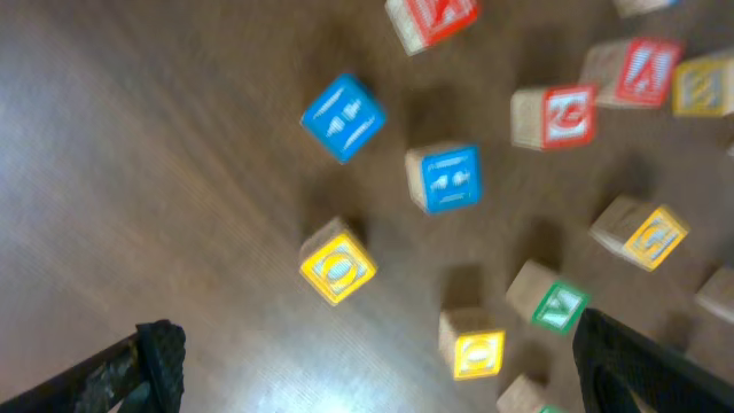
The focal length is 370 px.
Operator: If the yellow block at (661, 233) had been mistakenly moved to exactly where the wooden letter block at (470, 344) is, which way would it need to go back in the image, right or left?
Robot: right
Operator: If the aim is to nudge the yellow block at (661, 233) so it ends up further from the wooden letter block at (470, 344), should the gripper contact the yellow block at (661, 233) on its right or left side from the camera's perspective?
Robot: left
